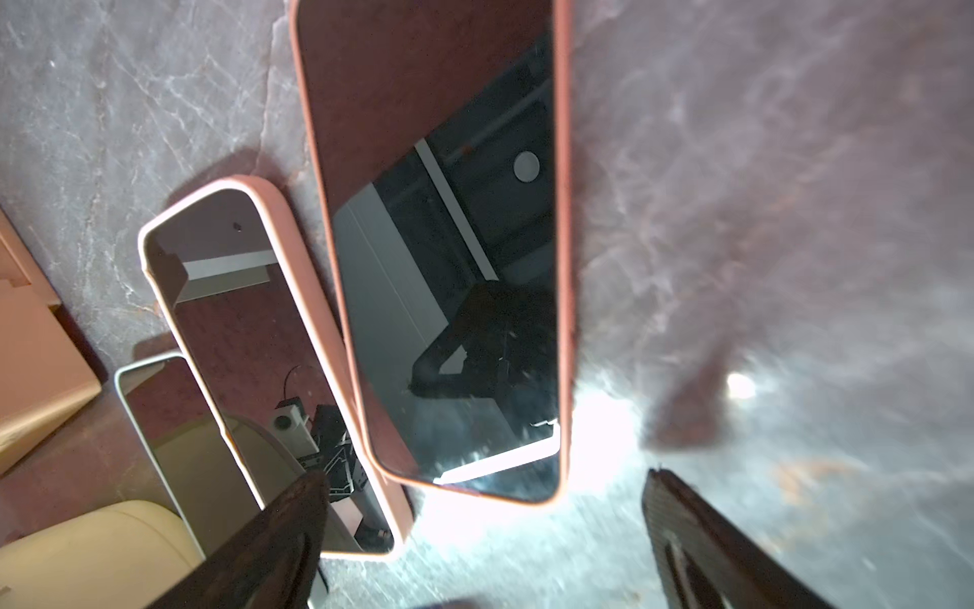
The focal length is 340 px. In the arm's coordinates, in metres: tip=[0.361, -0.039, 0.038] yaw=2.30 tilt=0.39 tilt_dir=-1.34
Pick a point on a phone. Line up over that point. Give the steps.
Phone: at (434, 85)
Spot straight below the gripper: (505, 441)
Error right in the picture: about -0.023 m
Error up in the picture: about 0.101 m
Picture right, in the arm's axes = (cos(yaw), sin(yaw)) = (cos(2.30), sin(2.30)) = (-0.666, 0.746)
Picture up, in the arm's axes = (-sin(yaw), cos(yaw)) = (-0.746, -0.666)
Move = error right * picture right + error up * picture up = -0.023 * (-0.666, 0.746) + 0.101 * (-0.746, -0.666) = (-0.060, -0.084) m
Target = tip + move = (0.361, -0.039) + (-0.060, -0.084) = (0.301, -0.123) m
Distance to move = sqrt((-0.060)^2 + (-0.084)^2) = 0.103 m
Already lined up (within 0.02 m)? 0.103 >= 0.02, so no
